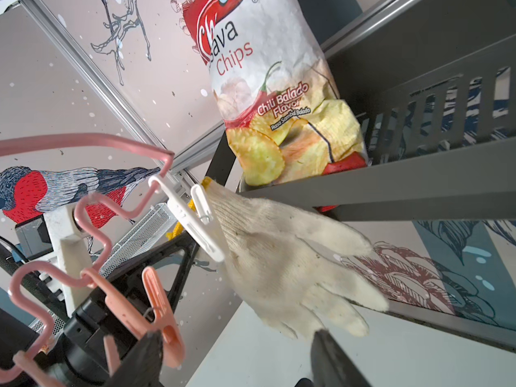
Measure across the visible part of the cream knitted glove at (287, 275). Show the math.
Real size: about 11.4 cm
Edges: (272, 326), (307, 211)
Size in pixels = sqrt((307 - 272)^2 + (326 - 211)^2) = 120 px
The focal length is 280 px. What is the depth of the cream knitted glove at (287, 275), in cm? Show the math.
Depth = focal length * real size / size in pixels = 280 * 11.4 / 120 = 26.6 cm
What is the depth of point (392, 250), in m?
0.471
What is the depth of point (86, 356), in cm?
21.5
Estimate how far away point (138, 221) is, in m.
0.769
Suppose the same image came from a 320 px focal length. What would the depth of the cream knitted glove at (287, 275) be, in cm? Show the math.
Depth = focal length * real size / size in pixels = 320 * 11.4 / 120 = 30.4 cm
